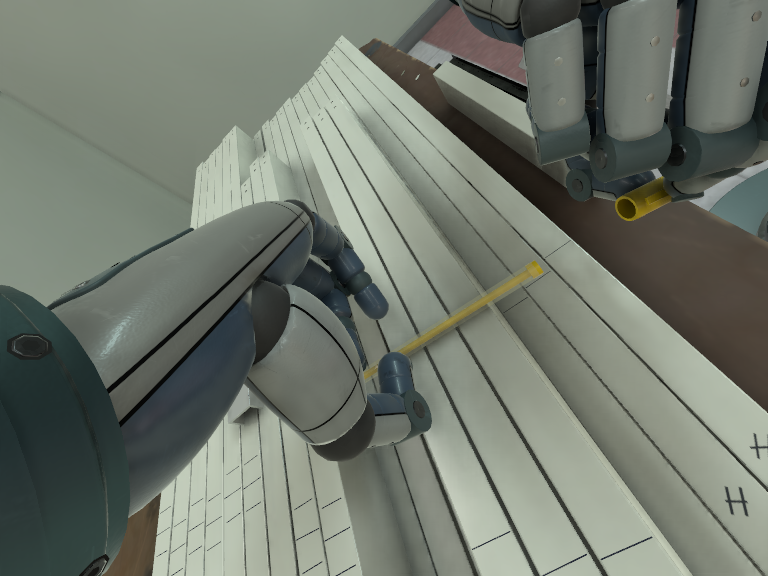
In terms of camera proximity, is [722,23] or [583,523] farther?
[583,523]

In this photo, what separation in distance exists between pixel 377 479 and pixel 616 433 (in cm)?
12.9

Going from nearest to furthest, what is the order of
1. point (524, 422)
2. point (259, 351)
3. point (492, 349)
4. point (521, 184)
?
point (259, 351) < point (524, 422) < point (492, 349) < point (521, 184)

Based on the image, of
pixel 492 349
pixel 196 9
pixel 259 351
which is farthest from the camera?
pixel 196 9

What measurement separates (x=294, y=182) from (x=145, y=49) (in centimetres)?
219.0

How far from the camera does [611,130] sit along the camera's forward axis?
0.097m

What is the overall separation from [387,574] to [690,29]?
0.758 feet

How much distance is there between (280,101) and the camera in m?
2.240

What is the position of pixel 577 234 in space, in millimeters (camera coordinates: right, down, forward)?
(138, -38, 237)

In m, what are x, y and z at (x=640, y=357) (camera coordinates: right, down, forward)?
(0.120, 0.032, 0.155)

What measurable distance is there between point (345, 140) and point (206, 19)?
2226mm

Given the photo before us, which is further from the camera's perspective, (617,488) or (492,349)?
(492,349)

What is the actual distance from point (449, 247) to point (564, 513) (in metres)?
0.154

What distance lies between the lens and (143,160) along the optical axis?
2197mm

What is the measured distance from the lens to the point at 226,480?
227 mm

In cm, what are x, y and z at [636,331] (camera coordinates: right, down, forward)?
(12.2, 2.1, 16.0)

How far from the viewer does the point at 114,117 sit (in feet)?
6.555

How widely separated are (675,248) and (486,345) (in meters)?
0.142

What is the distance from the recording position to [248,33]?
1.950m

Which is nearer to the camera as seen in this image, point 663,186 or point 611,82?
point 611,82

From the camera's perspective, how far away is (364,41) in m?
2.174

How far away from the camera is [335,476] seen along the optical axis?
178 millimetres

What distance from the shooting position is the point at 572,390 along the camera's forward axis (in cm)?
16.6
